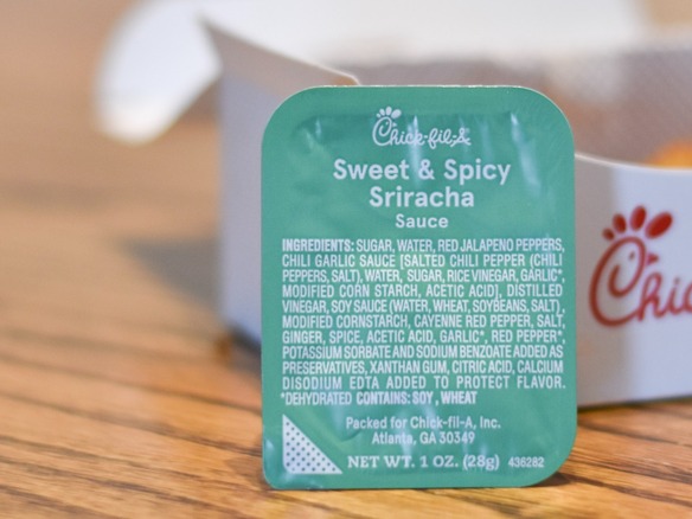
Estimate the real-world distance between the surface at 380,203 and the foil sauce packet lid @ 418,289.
17 mm.
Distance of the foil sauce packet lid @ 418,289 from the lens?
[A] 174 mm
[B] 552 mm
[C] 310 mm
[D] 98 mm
C
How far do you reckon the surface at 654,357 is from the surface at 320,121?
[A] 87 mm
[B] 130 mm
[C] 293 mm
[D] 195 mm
A
